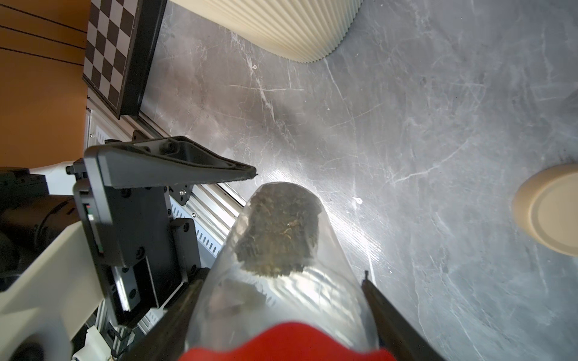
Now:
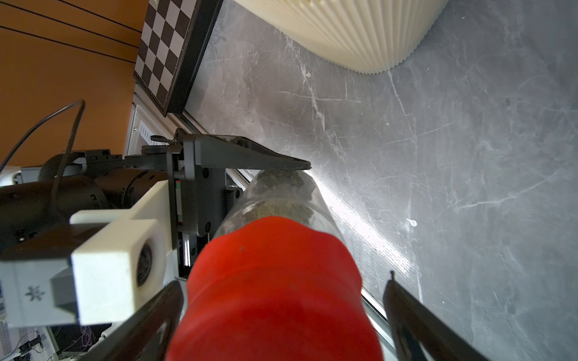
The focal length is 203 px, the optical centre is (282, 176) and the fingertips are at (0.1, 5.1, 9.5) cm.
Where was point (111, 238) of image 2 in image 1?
out of view
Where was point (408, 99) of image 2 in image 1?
[343, 84]
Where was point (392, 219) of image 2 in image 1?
[340, 199]
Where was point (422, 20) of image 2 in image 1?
[346, 9]
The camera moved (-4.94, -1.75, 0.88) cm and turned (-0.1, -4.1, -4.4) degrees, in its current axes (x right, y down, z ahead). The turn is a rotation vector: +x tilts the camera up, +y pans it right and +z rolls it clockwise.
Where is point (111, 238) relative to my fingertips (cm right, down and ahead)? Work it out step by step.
Match in image 1: out of view, so can't triangulate
Estimated depth: about 8.2 cm
Right of the camera: about -7.0 cm
Down from the camera: about 2.3 cm
Offset = (right, down, depth) - fingertips = (-7.0, 2.3, 8.2) - (0.1, 5.1, 9.5) = (-7.1, -2.8, -1.3) cm
If I closed now, would that point be between the fingertips? no
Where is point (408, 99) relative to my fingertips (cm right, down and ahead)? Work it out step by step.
Match in image 1: (343, 84)
Lens distortion: small
Without the rotation = (343, 84) rotated by (0.1, 4.1, 4.4) degrees = (366, 87)
Parallax in x = 366 - 408 = -42 px
Pixels from centre = 366 - 282 = 84 px
Depth = (focal length * move right - pixels from centre * move ahead) / parallax = (203 * (-4.94) - 84 * 0.88) / (-42) = (-1002.82 - 73.92) / (-42) = -1076.74 / (-42) = 25.6 cm
Right of the camera: about 16.0 cm
Down from the camera: about -9.1 cm
Offset = (right, down, depth) - fingertips = (16.0, -9.1, 25.6) - (0.1, 5.1, 9.5) = (15.9, -14.2, 16.1) cm
If I closed now, would that point be between the fingertips? no
